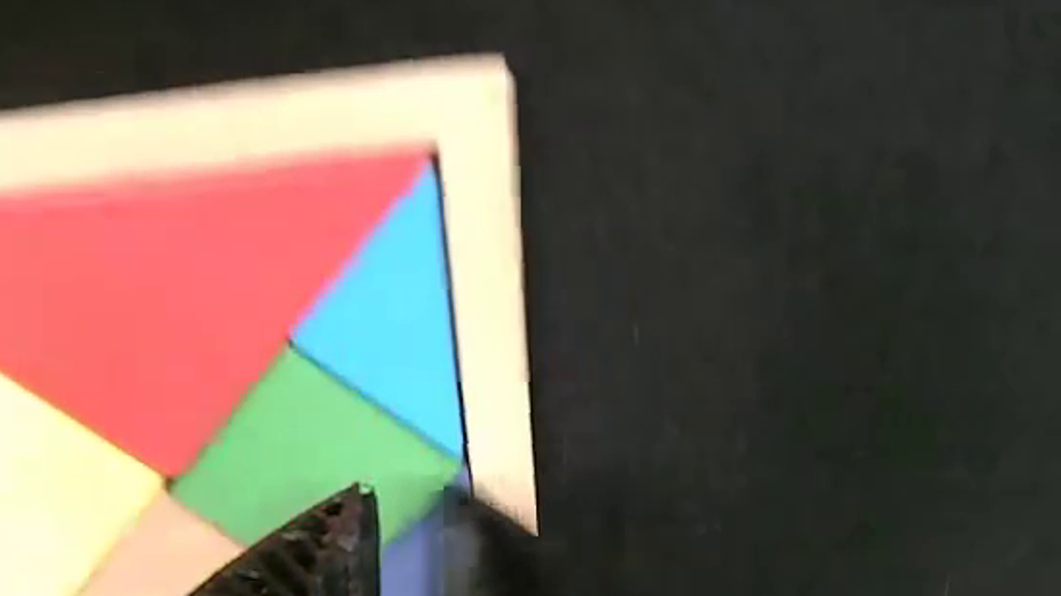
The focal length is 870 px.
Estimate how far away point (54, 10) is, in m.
0.12
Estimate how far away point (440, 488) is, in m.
0.15
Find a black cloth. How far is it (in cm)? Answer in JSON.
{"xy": [793, 230], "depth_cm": 14.1}
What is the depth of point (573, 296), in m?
0.14
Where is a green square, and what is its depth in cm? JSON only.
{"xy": [299, 436], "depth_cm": 15.0}
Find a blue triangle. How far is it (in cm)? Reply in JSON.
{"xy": [377, 330], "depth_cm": 14.2}
